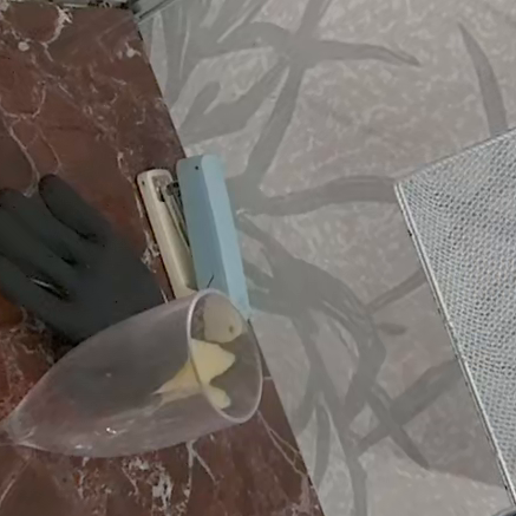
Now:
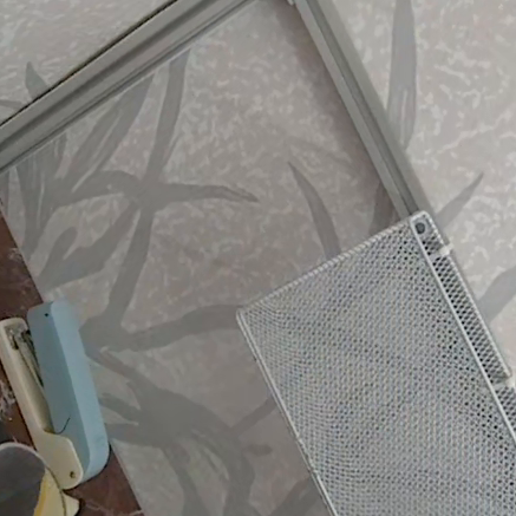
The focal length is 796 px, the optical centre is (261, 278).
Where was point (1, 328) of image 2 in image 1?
[148, 178]
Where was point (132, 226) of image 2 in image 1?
[279, 83]
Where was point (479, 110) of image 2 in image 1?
out of view
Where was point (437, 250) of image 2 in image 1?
out of view
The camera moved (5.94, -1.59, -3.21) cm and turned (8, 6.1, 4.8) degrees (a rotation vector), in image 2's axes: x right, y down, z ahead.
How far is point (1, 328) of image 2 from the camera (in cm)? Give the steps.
Match in image 1: (148, 178)
Lens distortion: small, but non-square pixels can throw off triangulation
Depth: about 71.0 cm
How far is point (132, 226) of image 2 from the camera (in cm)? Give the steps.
Match in image 1: (279, 83)
Lens distortion: small, but non-square pixels can throw off triangulation
Depth: about 85.1 cm
